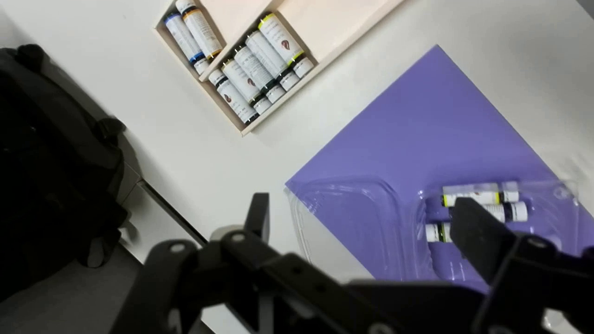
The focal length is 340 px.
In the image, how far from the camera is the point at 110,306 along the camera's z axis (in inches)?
24.29

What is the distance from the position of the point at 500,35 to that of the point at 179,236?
0.560m

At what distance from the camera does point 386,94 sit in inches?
15.71

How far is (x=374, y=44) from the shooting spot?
38.3 cm

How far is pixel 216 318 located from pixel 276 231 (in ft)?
0.895

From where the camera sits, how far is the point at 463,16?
0.346 m

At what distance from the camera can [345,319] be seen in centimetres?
7.2

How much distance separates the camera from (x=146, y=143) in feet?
1.806

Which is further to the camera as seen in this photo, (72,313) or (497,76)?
(72,313)

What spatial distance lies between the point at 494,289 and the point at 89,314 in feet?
2.245

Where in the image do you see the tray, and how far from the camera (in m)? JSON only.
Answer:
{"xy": [327, 21], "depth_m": 0.387}

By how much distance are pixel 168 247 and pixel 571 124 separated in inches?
16.17

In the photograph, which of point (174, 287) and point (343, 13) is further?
point (343, 13)

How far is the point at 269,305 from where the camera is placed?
0.096m

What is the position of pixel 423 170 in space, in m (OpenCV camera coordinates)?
(0.154, 0.001, 0.418)

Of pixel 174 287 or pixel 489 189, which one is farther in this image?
pixel 489 189

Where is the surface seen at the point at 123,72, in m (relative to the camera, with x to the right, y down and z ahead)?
(-0.262, -0.145, 0.510)

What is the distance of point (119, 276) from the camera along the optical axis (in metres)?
0.649
